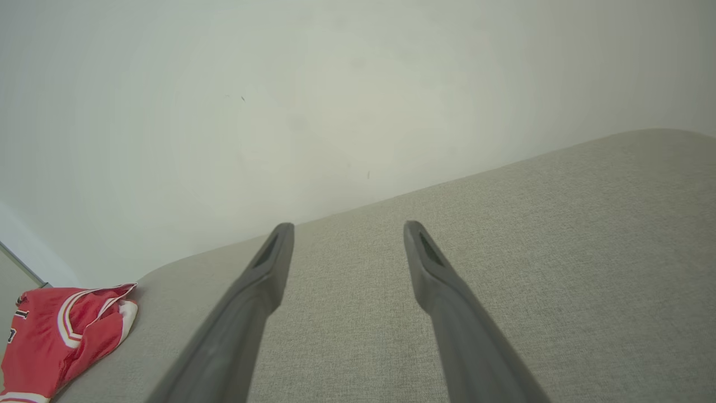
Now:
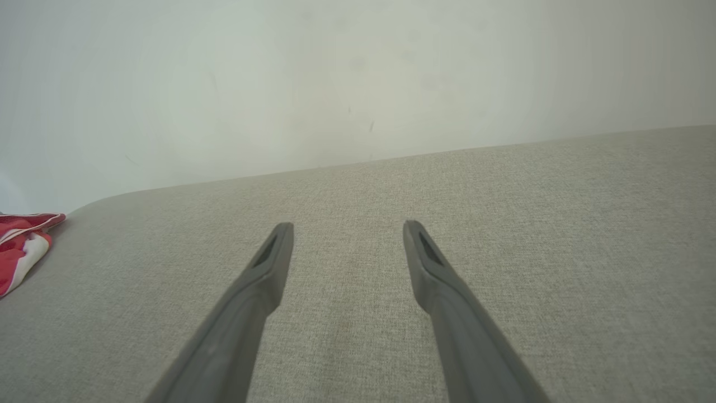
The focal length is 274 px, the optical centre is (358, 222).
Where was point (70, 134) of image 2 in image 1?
[122, 219]
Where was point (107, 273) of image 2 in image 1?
[197, 315]
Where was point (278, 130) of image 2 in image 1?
[294, 190]
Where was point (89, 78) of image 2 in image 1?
[139, 172]
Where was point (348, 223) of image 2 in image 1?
[362, 251]
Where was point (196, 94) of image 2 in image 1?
[227, 173]
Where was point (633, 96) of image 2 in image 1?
[566, 118]
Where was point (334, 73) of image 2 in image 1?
[332, 142]
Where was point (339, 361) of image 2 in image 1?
[369, 331]
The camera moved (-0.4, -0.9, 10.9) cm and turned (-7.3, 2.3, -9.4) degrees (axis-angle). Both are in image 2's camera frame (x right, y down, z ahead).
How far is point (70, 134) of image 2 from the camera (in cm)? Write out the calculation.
In image 1: (122, 219)
Lens distortion: too large to triangulate
Depth by eye ≈ 62.7 cm
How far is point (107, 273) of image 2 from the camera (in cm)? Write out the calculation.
In image 1: (197, 315)
Lens distortion: too large to triangulate
Depth by eye ≈ 25.2 cm
